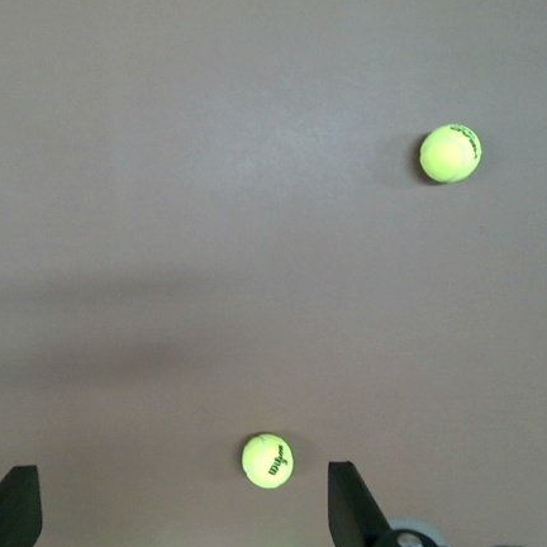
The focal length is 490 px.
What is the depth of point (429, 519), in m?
0.72
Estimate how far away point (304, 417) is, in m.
0.69
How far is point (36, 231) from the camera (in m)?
0.64
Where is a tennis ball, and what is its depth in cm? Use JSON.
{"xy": [451, 147], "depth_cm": 57.0}
